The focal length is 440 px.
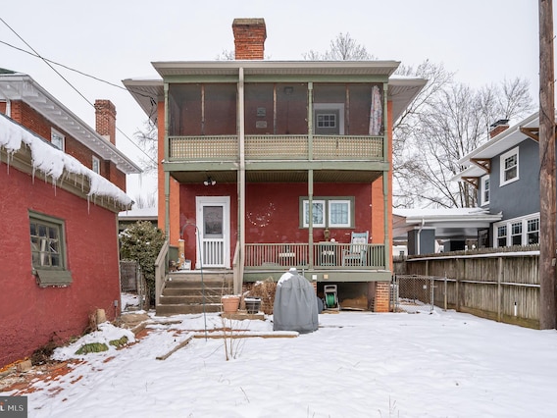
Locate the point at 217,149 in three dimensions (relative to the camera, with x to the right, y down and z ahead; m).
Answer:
(-1.91, -1.84, 13.50)

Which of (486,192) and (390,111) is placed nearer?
(390,111)

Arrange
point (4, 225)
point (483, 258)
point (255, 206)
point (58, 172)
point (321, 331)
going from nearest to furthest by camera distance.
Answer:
point (4, 225) → point (58, 172) → point (321, 331) → point (483, 258) → point (255, 206)

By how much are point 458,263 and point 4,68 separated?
51.2 feet

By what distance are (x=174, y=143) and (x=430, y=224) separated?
11813mm

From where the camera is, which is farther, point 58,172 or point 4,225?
point 58,172

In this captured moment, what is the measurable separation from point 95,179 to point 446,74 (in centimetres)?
2943

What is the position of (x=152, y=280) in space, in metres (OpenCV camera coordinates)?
(-3.76, 2.12, 12.93)

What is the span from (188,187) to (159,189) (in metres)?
1.14

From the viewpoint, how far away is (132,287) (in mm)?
18041

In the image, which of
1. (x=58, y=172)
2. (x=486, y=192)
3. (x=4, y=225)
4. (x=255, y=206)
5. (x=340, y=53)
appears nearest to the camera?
(x=4, y=225)

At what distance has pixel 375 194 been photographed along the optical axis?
49.6 feet

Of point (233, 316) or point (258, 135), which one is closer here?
point (233, 316)

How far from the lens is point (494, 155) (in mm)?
18638

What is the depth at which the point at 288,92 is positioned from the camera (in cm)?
1461

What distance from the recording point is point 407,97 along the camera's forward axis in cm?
1526

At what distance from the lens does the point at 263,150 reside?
13394 mm

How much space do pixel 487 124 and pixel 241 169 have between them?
26863mm

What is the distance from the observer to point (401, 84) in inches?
558

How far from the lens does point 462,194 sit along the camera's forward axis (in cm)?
3275

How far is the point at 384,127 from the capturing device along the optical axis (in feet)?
44.6

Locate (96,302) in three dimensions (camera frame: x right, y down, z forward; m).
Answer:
(-3.97, 2.04, 9.46)

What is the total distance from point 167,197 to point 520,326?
999cm
